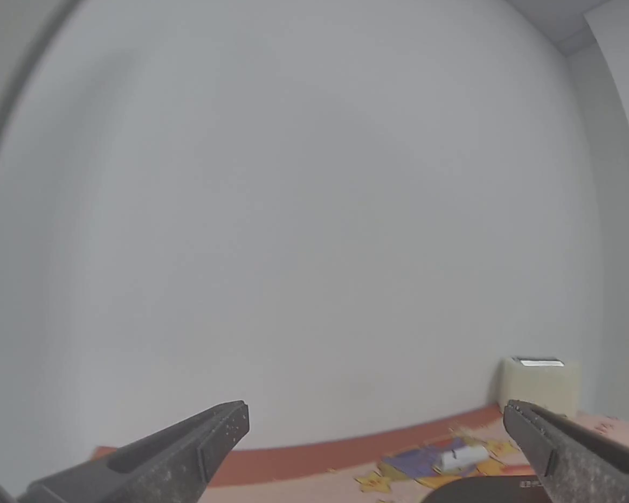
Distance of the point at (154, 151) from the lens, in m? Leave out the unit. 0.462
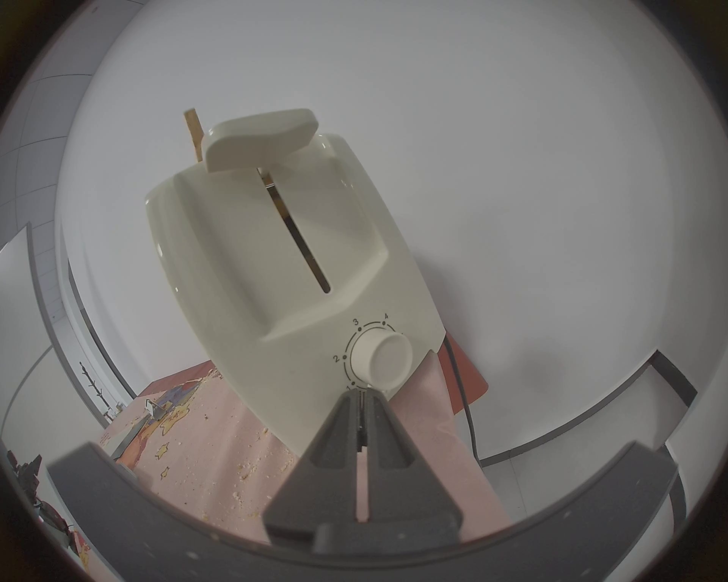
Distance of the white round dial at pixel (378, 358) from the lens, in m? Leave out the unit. 0.081
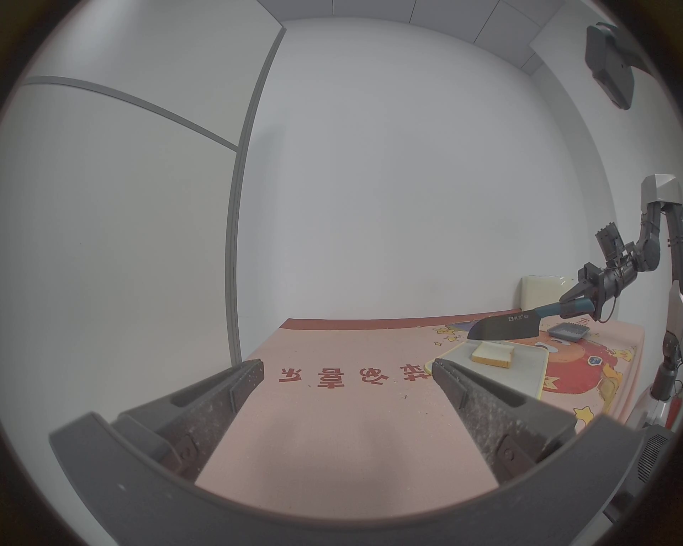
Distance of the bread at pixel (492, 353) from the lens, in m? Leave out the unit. 0.293
